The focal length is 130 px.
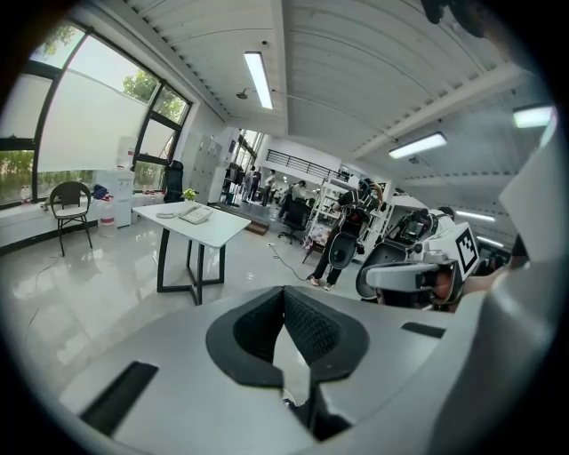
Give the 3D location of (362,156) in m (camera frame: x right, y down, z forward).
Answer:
(2.217, -1.874, 3.198)

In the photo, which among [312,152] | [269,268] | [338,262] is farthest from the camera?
[312,152]

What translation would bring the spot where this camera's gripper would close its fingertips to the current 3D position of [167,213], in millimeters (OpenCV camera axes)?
(-769, -120, 615)

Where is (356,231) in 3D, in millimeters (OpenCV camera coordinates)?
(956, 100, 1601)

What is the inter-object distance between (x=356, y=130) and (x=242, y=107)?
277.9 cm

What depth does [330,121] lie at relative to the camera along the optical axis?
2.310 meters

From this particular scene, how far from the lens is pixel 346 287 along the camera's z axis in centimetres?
206.4

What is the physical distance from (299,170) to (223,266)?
14.097 ft

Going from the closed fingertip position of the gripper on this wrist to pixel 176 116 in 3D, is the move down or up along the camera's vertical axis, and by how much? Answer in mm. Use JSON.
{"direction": "up", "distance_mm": 2408}

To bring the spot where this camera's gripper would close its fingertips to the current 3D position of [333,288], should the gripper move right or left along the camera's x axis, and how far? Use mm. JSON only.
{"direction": "right", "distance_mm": 805}

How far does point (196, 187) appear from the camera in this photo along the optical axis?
274.2cm

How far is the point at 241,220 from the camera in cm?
120.0

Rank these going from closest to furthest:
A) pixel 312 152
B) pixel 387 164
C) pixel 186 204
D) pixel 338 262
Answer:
pixel 186 204 < pixel 338 262 < pixel 387 164 < pixel 312 152

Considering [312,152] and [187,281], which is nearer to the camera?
[187,281]

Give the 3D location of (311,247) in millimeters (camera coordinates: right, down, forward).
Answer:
(527, 437, 2406)

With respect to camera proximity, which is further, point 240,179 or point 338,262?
point 240,179

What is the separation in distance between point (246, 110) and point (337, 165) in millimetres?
3491

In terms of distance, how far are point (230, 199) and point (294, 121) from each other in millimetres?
3230

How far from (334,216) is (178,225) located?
3.117 metres

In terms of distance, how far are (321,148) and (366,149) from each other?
1207mm

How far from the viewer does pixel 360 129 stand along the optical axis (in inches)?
86.28

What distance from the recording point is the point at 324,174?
15.123 feet

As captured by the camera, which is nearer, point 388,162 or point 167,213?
point 167,213

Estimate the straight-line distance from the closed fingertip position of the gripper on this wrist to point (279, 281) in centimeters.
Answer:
180.1

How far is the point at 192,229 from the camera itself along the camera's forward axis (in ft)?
2.287

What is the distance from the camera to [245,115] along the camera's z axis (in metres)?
3.022

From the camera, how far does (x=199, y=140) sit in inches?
90.47
